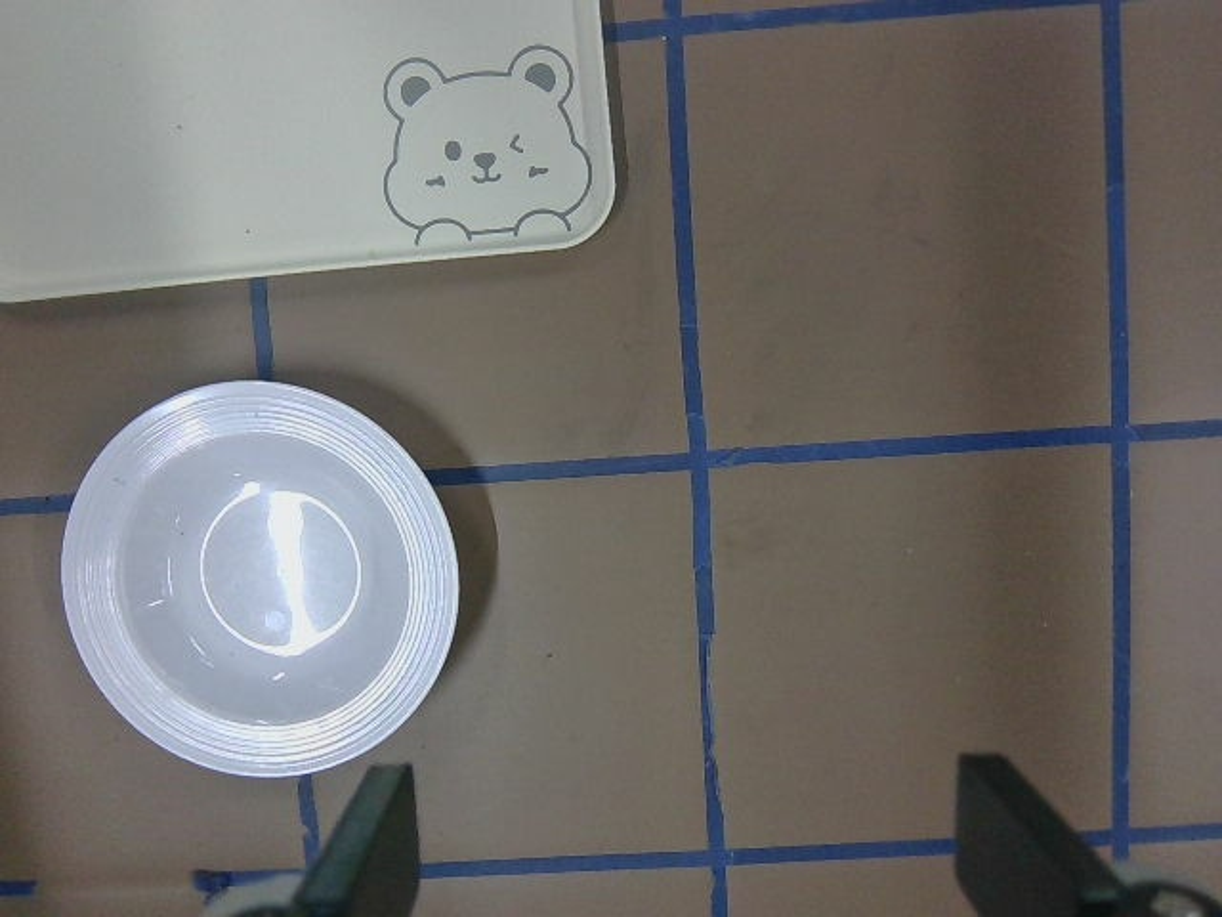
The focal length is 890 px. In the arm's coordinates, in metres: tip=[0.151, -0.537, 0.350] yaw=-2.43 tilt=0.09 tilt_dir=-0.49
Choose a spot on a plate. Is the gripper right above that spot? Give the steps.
Plate: pixel (260, 568)
Going straight down, the gripper lands at: (657, 538)
Gap right in the image ≈ -0.232 m
Gap up in the image ≈ -0.011 m
Image right, in the arm's axes = (cos(yaw), sin(yaw)) = (cos(-2.43), sin(-2.43)) = (-0.757, -0.653)
Image up, in the arm's axes = (-sin(yaw), cos(yaw)) = (0.653, -0.757)
Move = gap right × image right + gap up × image up = -0.232 × (-0.757, -0.653) + (-0.011) × (0.653, -0.757) = (0.168, 0.160) m
Goal = tip + move = (0.151, -0.537) + (0.168, 0.160) = (0.319, -0.377) m
Distance to move = √(0.168² + 0.160²) = 0.232 m
Lined up (within 0.02 m)? 0.232 ≥ 0.02, so no
